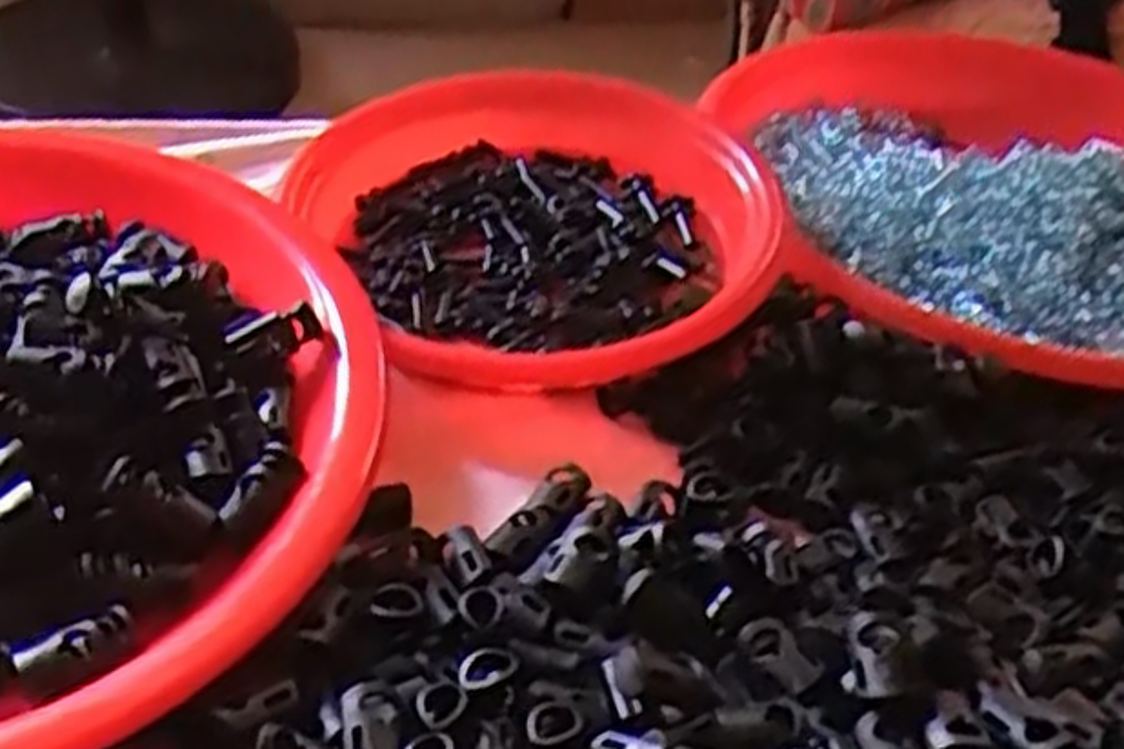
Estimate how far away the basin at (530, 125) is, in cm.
42.8
